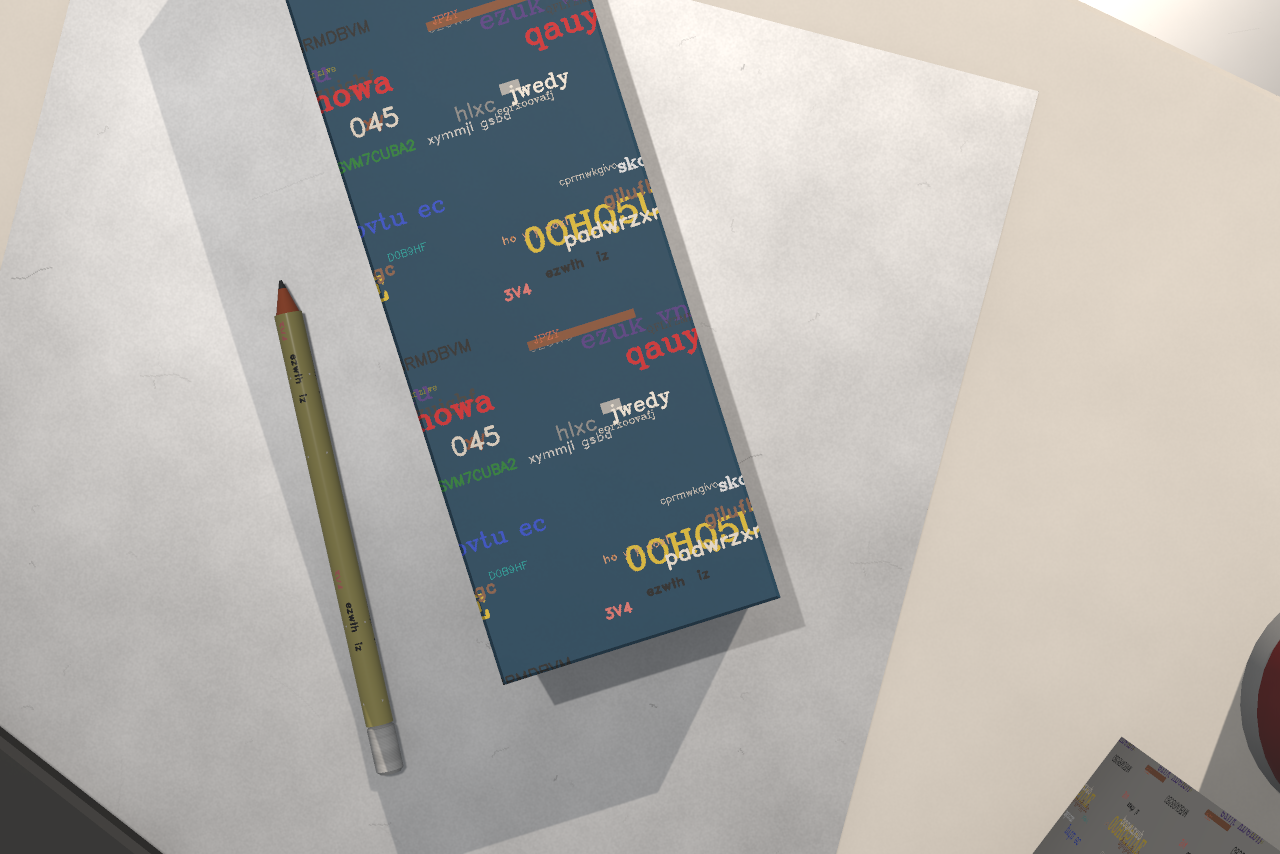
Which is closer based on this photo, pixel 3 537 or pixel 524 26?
pixel 524 26

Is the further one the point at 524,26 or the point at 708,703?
the point at 708,703

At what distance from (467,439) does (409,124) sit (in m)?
0.075

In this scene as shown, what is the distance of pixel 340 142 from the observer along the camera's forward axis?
458 millimetres

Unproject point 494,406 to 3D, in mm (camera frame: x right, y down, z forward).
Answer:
(-34, -5, 459)

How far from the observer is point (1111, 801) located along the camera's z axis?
0.499 meters

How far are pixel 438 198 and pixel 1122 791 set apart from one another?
0.745 feet

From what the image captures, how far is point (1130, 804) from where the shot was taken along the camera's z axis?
0.486m

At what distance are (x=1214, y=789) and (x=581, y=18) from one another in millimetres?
265

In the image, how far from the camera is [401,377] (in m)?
0.525

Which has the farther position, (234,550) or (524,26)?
(234,550)

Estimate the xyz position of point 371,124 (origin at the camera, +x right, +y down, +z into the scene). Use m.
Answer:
(-0.063, -0.071, 0.458)

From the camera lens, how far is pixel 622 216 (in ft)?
1.502

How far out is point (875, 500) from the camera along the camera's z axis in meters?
0.525

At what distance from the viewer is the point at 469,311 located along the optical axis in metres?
0.458

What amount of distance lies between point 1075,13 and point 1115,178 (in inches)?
1.79

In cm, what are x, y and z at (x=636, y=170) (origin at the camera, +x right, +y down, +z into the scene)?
(-0.1, -6.0, 45.8)

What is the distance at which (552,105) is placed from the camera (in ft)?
1.501

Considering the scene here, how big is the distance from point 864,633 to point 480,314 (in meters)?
0.144

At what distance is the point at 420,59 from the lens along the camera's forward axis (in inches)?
18.02

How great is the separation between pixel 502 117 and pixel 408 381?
0.215 ft
